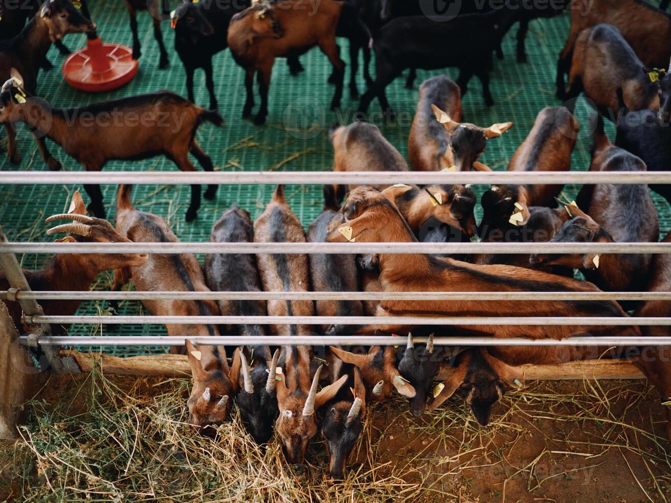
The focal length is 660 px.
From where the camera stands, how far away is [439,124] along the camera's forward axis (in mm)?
6174

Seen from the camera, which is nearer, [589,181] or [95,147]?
[589,181]

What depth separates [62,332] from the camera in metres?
5.12

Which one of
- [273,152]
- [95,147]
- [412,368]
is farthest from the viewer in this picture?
[273,152]

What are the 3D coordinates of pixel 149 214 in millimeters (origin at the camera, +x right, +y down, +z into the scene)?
(-1509, -297, 5333)

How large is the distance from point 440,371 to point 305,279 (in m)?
1.23

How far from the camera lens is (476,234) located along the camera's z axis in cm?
551

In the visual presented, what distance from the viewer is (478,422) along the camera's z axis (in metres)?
4.39

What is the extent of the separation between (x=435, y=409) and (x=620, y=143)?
3466 mm

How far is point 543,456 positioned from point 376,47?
4507 mm

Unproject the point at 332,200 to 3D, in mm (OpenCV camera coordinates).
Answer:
(-27, -439, 5711)

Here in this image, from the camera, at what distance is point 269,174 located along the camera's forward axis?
10.1 feet

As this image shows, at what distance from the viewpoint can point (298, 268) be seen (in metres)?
4.98

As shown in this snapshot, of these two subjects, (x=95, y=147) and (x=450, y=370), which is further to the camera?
(x=95, y=147)

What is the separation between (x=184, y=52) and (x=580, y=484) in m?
5.54

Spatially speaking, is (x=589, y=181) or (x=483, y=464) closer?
(x=589, y=181)

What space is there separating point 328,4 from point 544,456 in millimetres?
5059

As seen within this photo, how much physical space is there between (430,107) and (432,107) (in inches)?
8.1

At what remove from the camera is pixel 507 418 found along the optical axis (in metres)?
4.59

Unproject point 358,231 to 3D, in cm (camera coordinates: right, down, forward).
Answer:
(14, -13, 421)

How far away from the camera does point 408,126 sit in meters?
7.39

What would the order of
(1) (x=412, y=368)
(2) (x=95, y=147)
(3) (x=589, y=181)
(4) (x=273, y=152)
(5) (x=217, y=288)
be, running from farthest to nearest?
(4) (x=273, y=152) → (2) (x=95, y=147) → (5) (x=217, y=288) → (1) (x=412, y=368) → (3) (x=589, y=181)

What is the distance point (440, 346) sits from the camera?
4.15 metres
